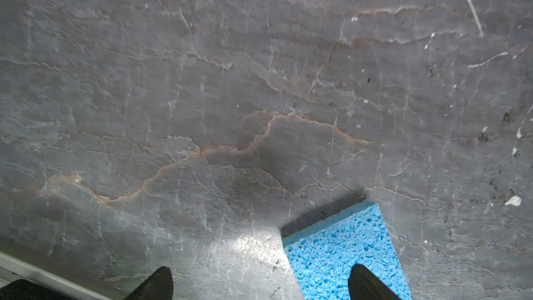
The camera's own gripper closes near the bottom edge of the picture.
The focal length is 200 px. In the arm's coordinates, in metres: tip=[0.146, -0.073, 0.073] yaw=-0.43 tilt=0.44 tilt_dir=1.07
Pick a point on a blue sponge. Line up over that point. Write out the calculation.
Blue sponge: pixel (348, 239)
Spot straight below the gripper: (256, 231)
Offset right in the image: about 0.067 m
Offset up in the image: about 0.000 m
Image right, in the arm's axes = (cos(yaw), sin(yaw)) = (cos(-0.43), sin(-0.43)) = (0.909, -0.417)
Image up, in the arm's axes = (-sin(yaw), cos(yaw)) = (0.417, 0.909)
Move = offset right * image right + offset up * image up = 0.067 * (0.909, -0.417) + 0.000 * (0.417, 0.909) = (0.061, -0.028) m
Target = tip + move = (0.146, -0.073) + (0.061, -0.028) = (0.207, -0.101) m
Length of the move = sqrt(0.061^2 + (-0.028)^2) = 0.067 m
Lined up before moving (within 0.02 m)? 0.067 >= 0.02, so no
